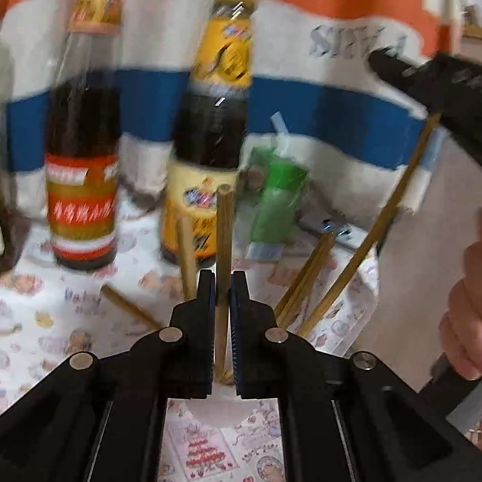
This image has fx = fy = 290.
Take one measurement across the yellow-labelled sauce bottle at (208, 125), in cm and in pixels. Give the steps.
Physical span ≈ 5.7 cm
Edges: (175, 121), (245, 131)
Span in the image = √((245 − 175)² + (131 − 121)²) = 71 px
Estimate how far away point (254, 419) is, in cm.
25.0
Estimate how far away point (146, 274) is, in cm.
24.3
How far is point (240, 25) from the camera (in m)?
0.187
